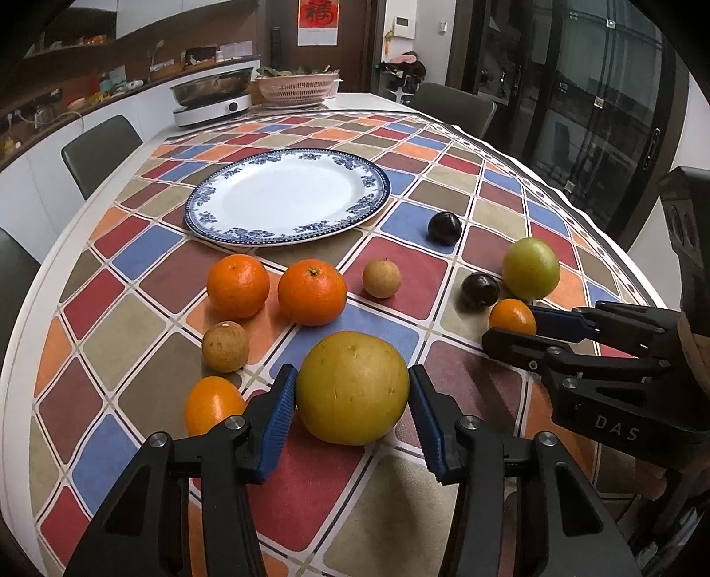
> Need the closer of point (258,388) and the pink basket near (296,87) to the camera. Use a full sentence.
Of point (258,388) and the pink basket near (296,87), the camera is closer to point (258,388).
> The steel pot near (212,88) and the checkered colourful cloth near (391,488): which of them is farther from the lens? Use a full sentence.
Comparing the checkered colourful cloth near (391,488) and the steel pot near (212,88), the more distant object is the steel pot.
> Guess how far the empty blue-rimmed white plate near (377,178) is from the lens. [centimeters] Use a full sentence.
The depth of the empty blue-rimmed white plate near (377,178) is 27.6 cm.
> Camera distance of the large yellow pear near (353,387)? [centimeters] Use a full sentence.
Seen from the camera, the large yellow pear near (353,387) lies at a depth of 9.6 cm.
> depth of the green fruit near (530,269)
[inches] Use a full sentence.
The depth of the green fruit near (530,269) is 6.4 in.
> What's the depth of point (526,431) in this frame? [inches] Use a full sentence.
The camera is separated from point (526,431) by 4.8 in.
